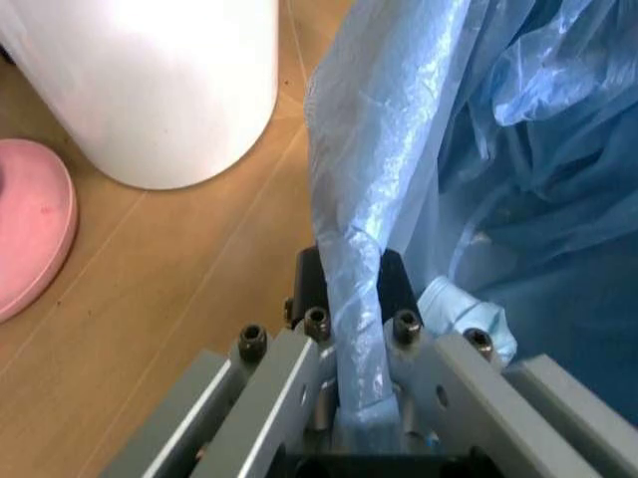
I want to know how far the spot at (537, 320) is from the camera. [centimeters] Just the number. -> 22.3
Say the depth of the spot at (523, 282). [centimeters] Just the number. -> 22.7
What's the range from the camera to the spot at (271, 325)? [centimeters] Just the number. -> 42.6
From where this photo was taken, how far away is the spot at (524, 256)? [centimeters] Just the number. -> 22.2
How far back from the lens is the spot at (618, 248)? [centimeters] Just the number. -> 18.1
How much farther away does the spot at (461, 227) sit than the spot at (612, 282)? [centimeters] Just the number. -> 4.8
